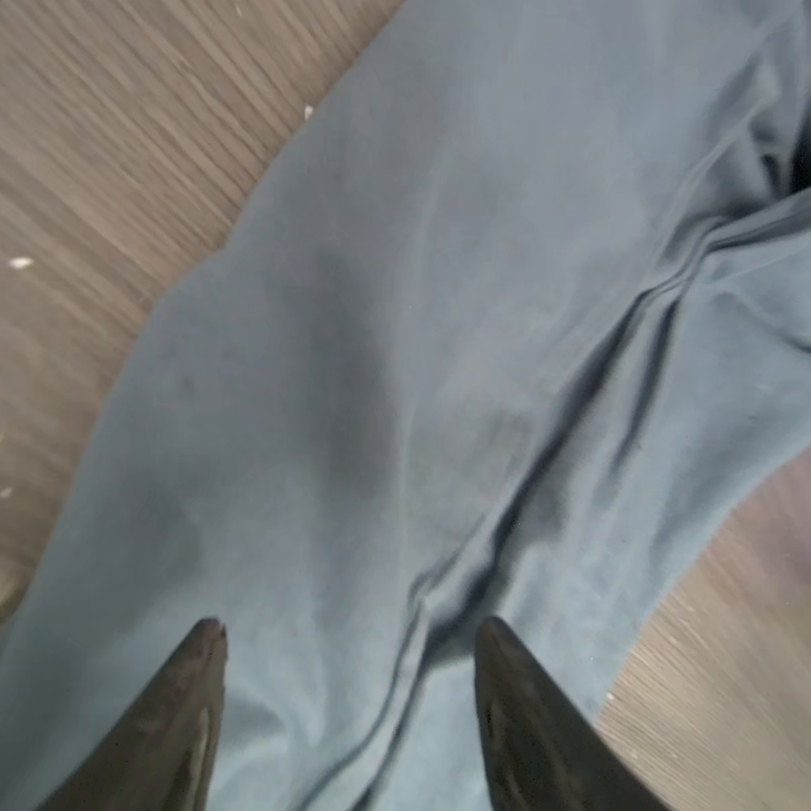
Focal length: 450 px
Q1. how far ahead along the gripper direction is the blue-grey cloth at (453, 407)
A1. 6 centimetres.

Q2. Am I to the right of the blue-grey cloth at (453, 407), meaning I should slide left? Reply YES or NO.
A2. NO.

